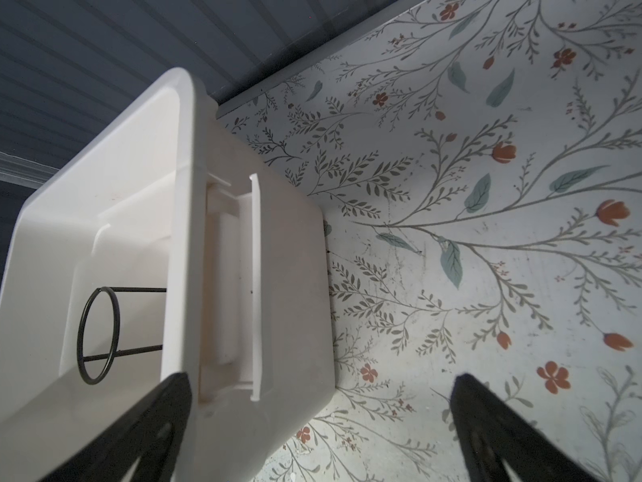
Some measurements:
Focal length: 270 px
In the actual world, the surface at 595,15 is how far from the surface at 601,362? Use mm.
224
Judging by depth only, is the surface at 277,28 nearer to the viewer than the surface at 601,362? True or false?
false
Which is the closer of the two, the surface at 487,331 or the surface at 177,38?
surface at 487,331
